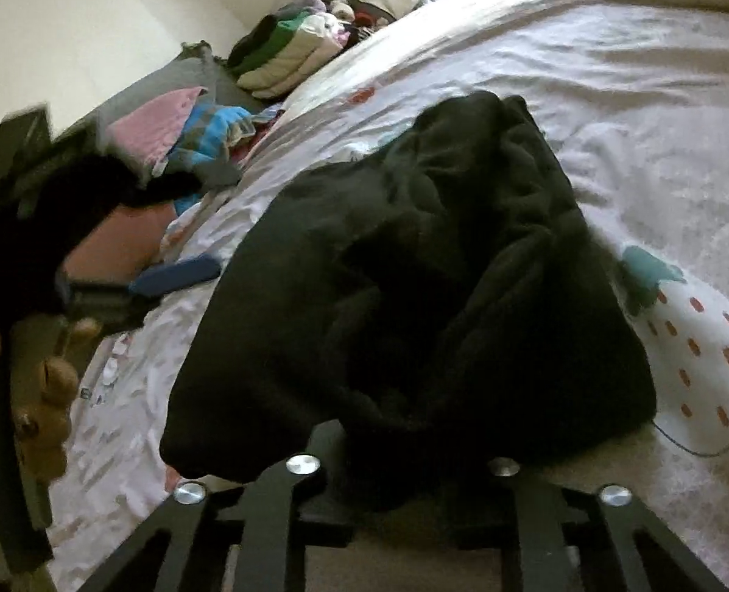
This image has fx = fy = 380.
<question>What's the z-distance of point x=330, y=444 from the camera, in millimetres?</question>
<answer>95 millimetres</answer>
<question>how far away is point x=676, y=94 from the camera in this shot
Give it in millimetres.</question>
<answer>135 millimetres</answer>
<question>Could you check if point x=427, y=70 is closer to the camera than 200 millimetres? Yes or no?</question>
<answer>no</answer>
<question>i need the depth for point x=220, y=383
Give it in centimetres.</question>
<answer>13.3 centimetres</answer>
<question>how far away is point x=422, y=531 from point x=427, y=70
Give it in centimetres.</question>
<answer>49.2 centimetres</answer>
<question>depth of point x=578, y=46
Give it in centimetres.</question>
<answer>23.6 centimetres</answer>
